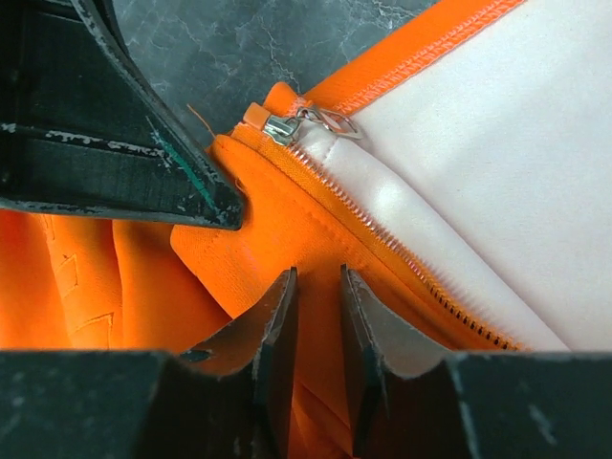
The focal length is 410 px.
Is the spot at pixel (181, 320) more distant from the camera than 30 centimeters? Write 1 for yes and 0 for no.
0
Could you estimate how far the spot at pixel (224, 101) is from the camera?
That's 21.2 centimeters.
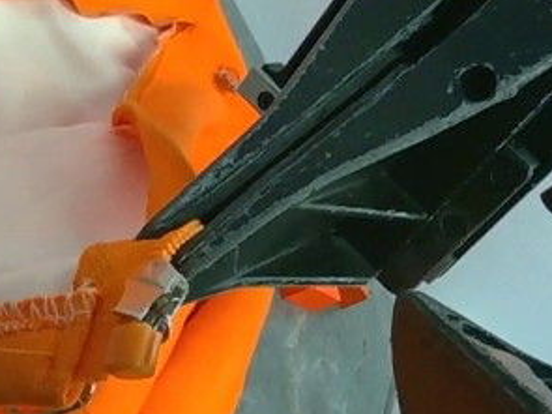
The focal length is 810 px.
Is the spot at pixel (176, 356) more distant from the camera than 30 centimeters? Write 1 for yes and 0 for no.
1
Could you estimate how far the spot at pixel (261, 381) is from the camera?
That's 50.6 centimeters.
